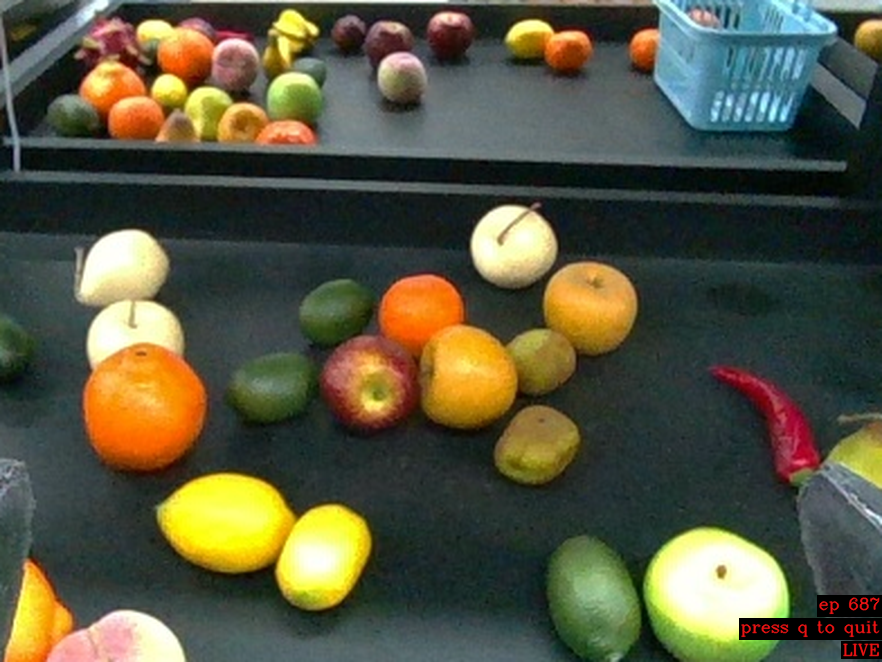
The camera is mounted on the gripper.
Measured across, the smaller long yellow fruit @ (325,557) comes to 2.2 inches.
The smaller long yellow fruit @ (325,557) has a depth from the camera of 23.3 inches.
